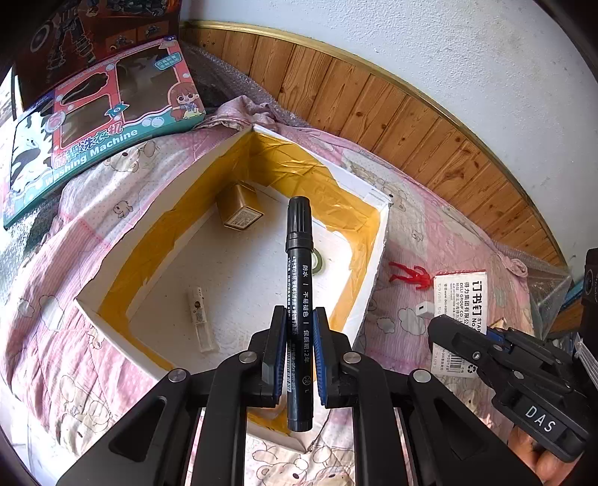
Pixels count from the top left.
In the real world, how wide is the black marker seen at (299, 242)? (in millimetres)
~12 millimetres
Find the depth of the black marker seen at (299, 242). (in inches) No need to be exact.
~5 inches
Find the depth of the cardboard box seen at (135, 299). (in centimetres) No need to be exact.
~23 centimetres
